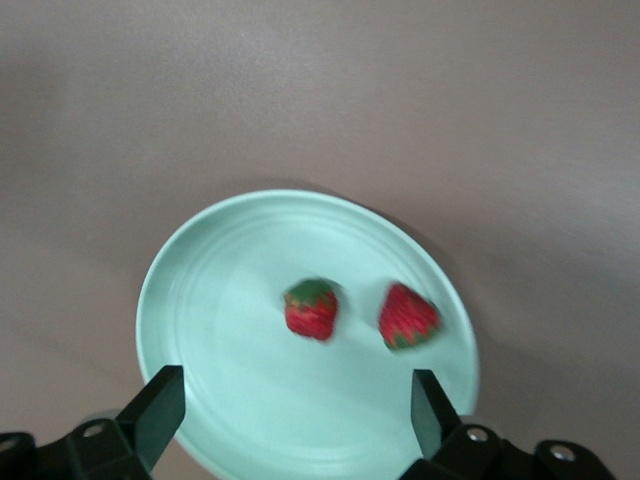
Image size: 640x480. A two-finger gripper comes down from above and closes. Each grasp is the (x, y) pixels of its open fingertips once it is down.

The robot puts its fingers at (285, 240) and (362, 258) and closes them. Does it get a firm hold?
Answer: No

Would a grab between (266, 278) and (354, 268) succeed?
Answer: No

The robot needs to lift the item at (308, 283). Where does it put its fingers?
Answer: [[273, 279], [355, 334]]

